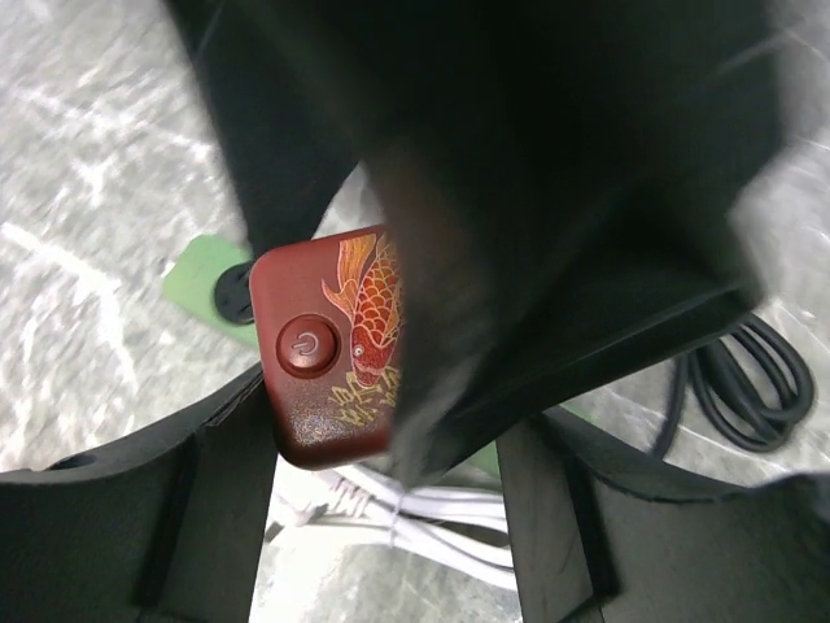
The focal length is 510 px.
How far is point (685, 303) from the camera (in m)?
0.073
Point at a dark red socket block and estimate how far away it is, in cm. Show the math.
Location: (326, 377)
Edges: (318, 239), (351, 461)
Size in the image = √((351 - 318)² + (461 - 239)²) = 224 px
Actual size ≈ 5.4 cm
Depth = focal length × actual size / size in the image = 510 × 5.4 / 224 = 12.3 cm
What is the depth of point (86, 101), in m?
0.370
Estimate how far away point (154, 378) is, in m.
0.300
